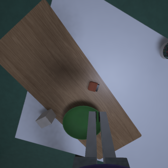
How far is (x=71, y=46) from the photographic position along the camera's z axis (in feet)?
0.986

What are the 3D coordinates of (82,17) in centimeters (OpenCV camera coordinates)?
(-0.3, -20.8, 27.4)

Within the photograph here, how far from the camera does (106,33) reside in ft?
0.922

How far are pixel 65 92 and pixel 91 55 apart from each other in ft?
0.567

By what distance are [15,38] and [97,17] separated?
27.2 centimetres

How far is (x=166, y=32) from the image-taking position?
879 mm

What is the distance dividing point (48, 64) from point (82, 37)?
151 millimetres

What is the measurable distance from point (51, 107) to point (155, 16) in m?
1.313

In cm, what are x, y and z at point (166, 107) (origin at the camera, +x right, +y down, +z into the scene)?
(36.4, 10.6, 34.1)

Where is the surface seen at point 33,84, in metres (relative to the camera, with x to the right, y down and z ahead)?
(-0.187, 0.001, 0.348)

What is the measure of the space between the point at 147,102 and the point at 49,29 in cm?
45.4

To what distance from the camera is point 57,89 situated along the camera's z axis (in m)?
0.349

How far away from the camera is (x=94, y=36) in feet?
0.940

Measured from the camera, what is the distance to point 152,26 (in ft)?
2.875

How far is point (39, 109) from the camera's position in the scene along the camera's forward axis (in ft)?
1.243

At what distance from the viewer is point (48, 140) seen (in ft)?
1.392

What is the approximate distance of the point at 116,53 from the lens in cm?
29.5
